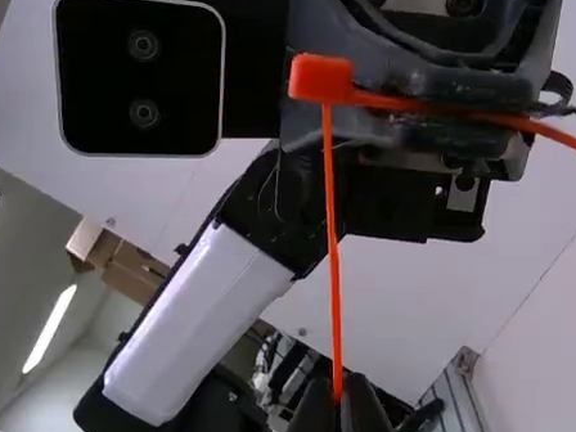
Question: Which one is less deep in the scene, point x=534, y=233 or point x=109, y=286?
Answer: point x=534, y=233

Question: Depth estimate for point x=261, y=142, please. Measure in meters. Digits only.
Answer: 0.833

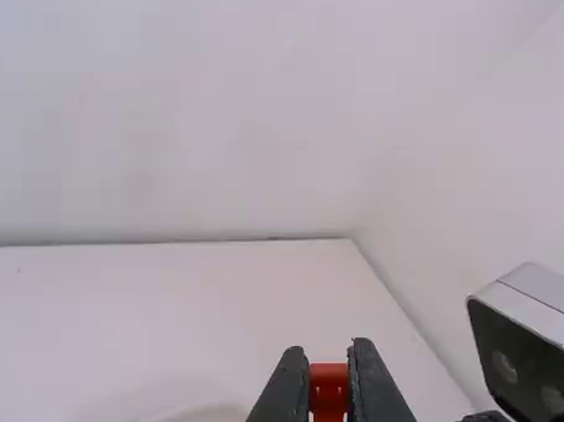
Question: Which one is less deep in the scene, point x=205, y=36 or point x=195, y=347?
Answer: point x=205, y=36

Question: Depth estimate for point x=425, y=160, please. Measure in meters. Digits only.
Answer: 0.977

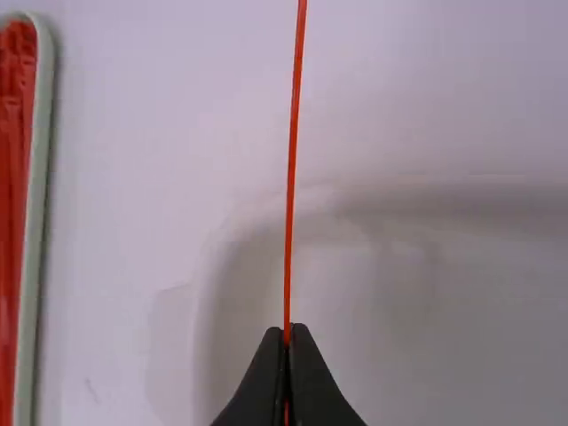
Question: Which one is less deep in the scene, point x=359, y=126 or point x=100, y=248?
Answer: point x=359, y=126

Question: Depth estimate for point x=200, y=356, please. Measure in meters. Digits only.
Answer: 0.191

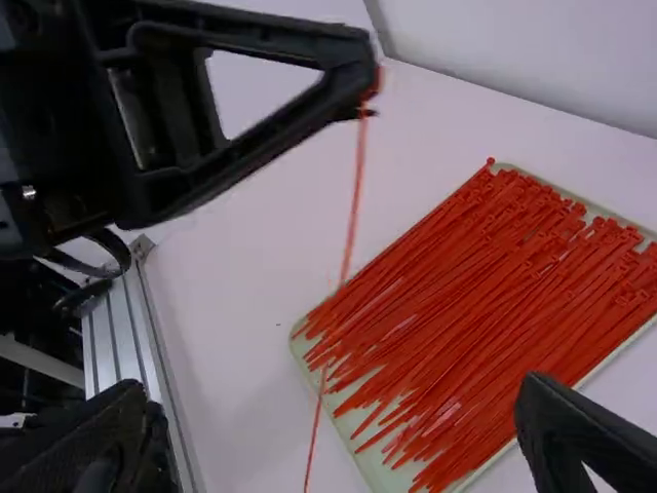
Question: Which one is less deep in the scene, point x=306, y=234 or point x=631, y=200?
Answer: point x=631, y=200

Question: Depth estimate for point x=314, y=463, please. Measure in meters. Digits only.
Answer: 0.420

